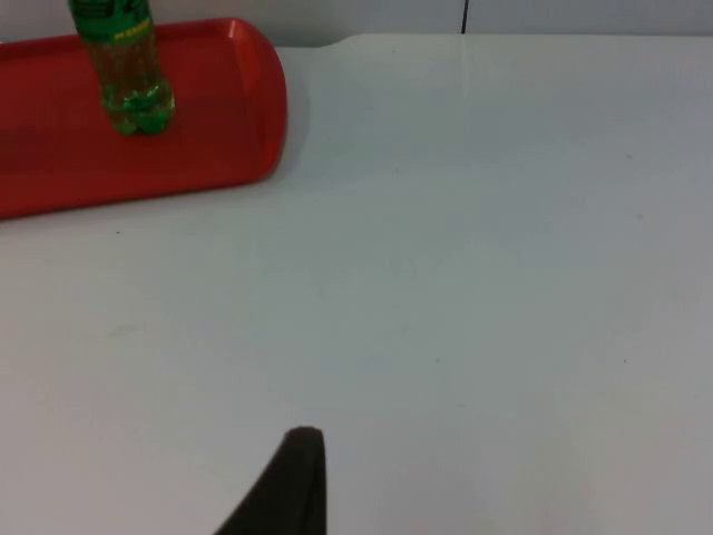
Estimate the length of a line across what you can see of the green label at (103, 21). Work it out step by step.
Actual size: about 5.8 cm
Endpoints: (75, 21), (150, 21)
Apparent size = 150 - 75 = 75 px
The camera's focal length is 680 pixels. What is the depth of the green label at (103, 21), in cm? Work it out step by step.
Distance = focal length * actual size / apparent size = 680 * 5.8 / 75 = 52.6 cm
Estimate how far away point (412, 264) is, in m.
0.524
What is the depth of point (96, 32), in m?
0.542
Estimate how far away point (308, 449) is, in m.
0.105
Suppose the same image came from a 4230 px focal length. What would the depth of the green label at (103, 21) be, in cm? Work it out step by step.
Distance = focal length * actual size / apparent size = 4230 * 5.8 / 75 = 327.1 cm
